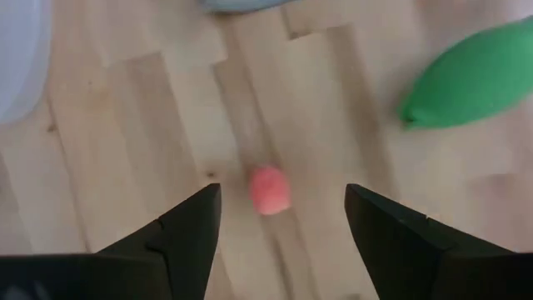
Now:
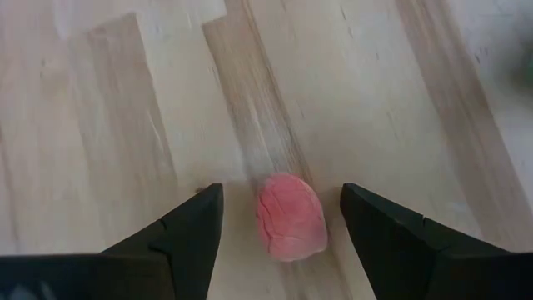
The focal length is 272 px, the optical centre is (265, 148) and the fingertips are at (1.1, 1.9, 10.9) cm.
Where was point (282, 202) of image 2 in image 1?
[264, 183]
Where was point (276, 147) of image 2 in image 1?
[259, 145]
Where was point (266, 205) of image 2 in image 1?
[254, 184]
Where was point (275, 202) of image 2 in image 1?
[260, 182]
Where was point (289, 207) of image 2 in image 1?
[268, 185]
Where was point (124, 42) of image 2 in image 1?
[153, 72]
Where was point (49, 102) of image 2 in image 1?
[96, 111]
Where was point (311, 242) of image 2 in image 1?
[281, 203]
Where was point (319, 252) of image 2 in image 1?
[285, 209]
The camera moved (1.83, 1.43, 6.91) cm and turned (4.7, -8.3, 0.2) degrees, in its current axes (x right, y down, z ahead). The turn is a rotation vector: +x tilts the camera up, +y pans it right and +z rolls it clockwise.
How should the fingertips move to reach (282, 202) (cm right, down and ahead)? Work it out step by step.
Match in image 1: (264, 183)
Lens distortion: small
With the camera's turn undone = (264, 183) rotated by (-4.7, 8.3, -0.2) degrees = (304, 206)
Shift in x = 304 − 282 = 22 px
Pixels from centre = 304 − 265 = 39 px
Depth = (focal length × move right − pixels from centre × move ahead) / shift = (272 × 1.83 − 39 × 6.91) / 22 = (497.76 − 269.49) / 22 = 228.27 / 22 = 10.4 cm
Right of the camera = (x − centre x) × depth / focal length = (282 − 265) × 10.4 / 272 = 0.7 cm
Down from the camera = (y − centre y) × depth / focal length = (202 − 148) × 10.4 / 272 = 2.1 cm
Offset = (right, down, depth) − fingertips = (0.7, 2.1, 10.4) − (1.1, 1.9, 10.9) = (-0.4, 0.2, -0.5) cm
Between the fingers? yes
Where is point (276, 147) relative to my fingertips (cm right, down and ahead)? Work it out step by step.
Match in image 1: (259, 145)
Lens distortion: small
With the camera's turn undone = (259, 145) rotated by (-4.7, 8.3, -0.2) degrees = (299, 167)
Shift in x = 299 − 276 = 23 px
Pixels from centre = 299 − 265 = 34 px
Depth = (focal length × move right − pixels from centre × move ahead) / shift = (272 × 1.83 − 34 × 6.91) / 23 = (497.76 − 234.94) / 23 = 262.82 / 23 = 11.4 cm
Right of the camera = (x − centre x) × depth / focal length = (276 − 265) × 11.4 / 272 = 0.5 cm
Down from the camera = (y − centre y) × depth / focal length = (147 − 148) × 11.4 / 272 = 0.0 cm
Offset = (right, down, depth) − fingertips = (0.5, 0.0, 11.4) − (1.1, 1.9, 10.9) = (-0.6, -1.9, 0.5) cm
Between the fingers? maybe
